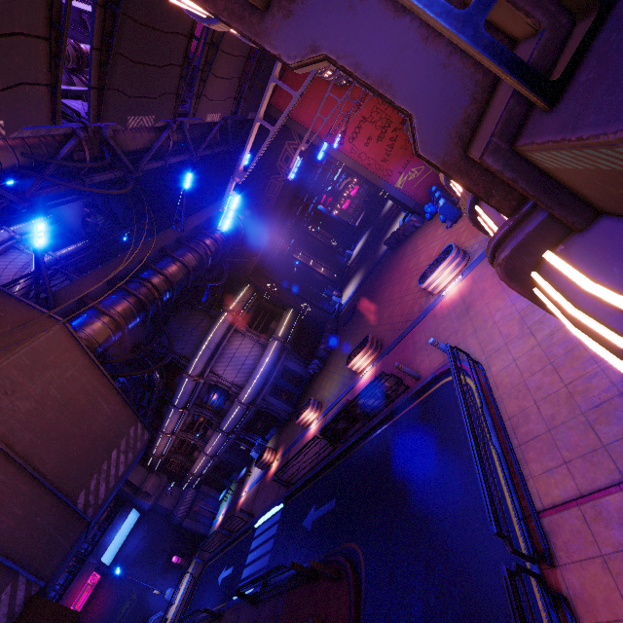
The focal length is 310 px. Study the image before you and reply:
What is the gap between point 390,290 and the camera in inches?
787

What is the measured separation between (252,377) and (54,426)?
54.0 feet

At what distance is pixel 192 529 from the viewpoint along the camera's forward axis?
102ft

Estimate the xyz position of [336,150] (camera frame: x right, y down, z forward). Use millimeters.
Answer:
(1594, -10344, 20000)

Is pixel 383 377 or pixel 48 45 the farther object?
pixel 383 377

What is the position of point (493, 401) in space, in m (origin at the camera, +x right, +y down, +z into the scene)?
(4.55, 2.26, 7.81)

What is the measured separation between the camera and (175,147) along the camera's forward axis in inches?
617

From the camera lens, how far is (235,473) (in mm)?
33188

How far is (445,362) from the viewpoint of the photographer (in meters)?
10.6

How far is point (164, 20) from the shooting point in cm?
873

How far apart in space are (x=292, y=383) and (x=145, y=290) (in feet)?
51.4

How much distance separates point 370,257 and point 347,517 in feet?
79.8

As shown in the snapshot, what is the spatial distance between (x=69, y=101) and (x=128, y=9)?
4.87 m

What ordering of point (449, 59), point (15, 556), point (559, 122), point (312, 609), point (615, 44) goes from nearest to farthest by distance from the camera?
point (615, 44) < point (559, 122) < point (449, 59) < point (15, 556) < point (312, 609)

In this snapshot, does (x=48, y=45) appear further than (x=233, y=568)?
No

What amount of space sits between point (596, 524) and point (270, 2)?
7.58m

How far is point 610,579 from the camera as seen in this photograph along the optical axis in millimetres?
4398

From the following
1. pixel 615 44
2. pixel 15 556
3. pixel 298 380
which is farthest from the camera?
pixel 298 380

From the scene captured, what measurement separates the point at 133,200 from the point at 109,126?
56.8 ft

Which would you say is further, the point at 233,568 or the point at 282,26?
the point at 233,568

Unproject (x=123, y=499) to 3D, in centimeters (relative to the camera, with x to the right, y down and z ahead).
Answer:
(-1943, 1943, 3212)

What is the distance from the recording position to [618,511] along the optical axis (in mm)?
4699

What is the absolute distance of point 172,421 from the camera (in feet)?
93.7
